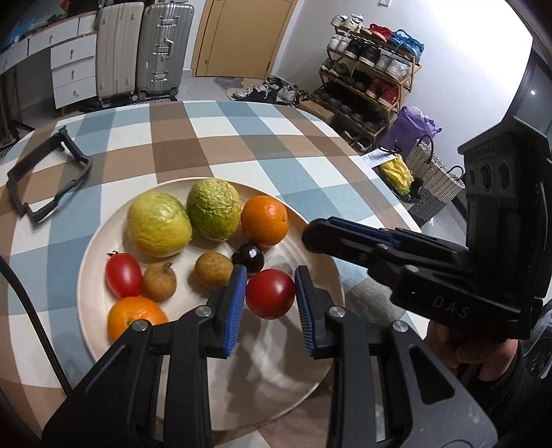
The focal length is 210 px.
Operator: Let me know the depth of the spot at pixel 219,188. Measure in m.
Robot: Around 0.155 m
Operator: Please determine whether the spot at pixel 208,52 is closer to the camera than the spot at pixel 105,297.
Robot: No
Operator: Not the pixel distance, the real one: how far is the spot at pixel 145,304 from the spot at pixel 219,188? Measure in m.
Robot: Around 0.097 m
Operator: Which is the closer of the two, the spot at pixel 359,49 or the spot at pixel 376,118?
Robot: The spot at pixel 359,49
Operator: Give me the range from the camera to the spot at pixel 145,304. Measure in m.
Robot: Around 0.102 m
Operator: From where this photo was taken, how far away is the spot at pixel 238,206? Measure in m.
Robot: Around 0.162 m
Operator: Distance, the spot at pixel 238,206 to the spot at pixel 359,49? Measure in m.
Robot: Around 1.544 m
